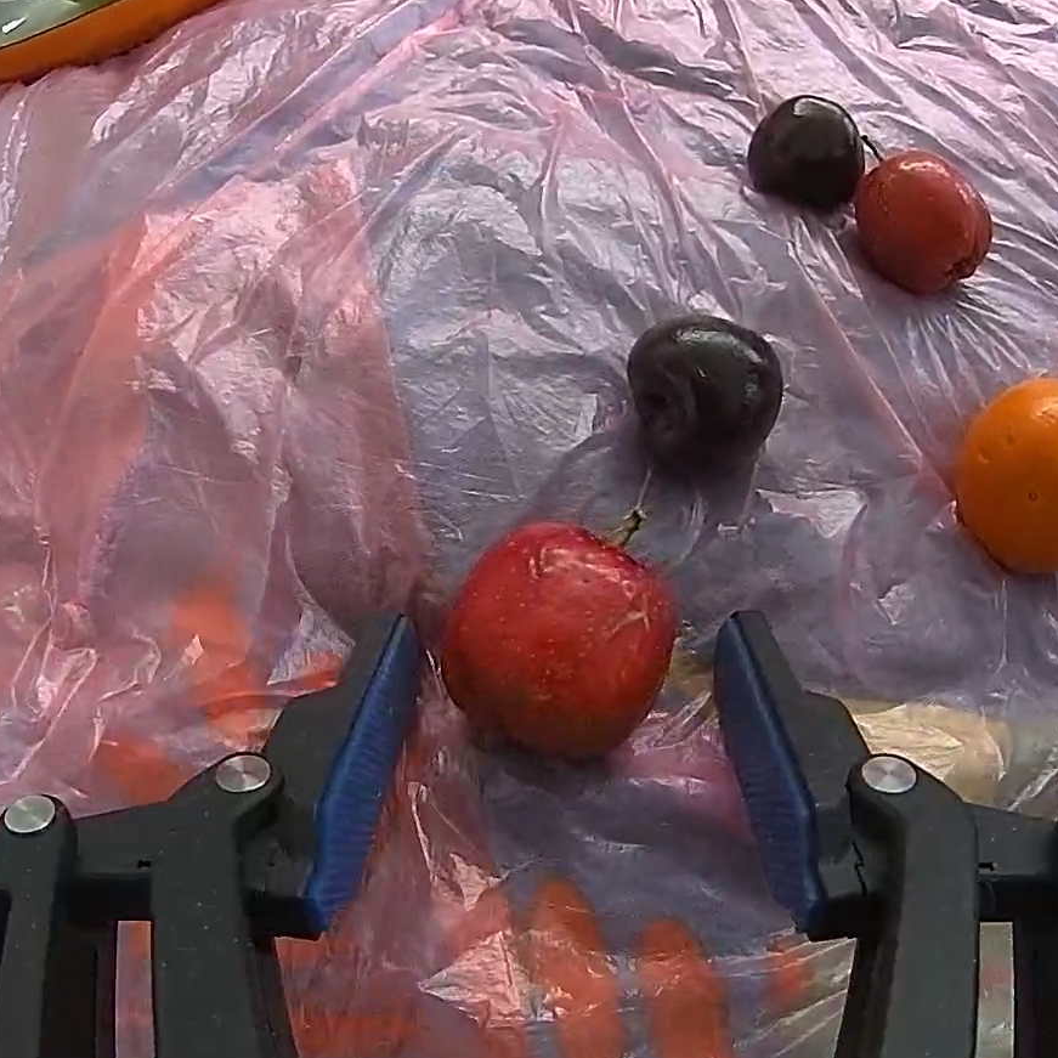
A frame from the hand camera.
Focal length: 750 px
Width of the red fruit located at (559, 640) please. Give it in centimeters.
3.2 centimeters wide.

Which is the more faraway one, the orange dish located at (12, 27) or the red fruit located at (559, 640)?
I'd go with the orange dish.

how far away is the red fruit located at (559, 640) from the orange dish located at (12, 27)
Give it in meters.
I'd say 0.341 meters.

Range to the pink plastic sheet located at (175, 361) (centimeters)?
About 12.7 centimeters.

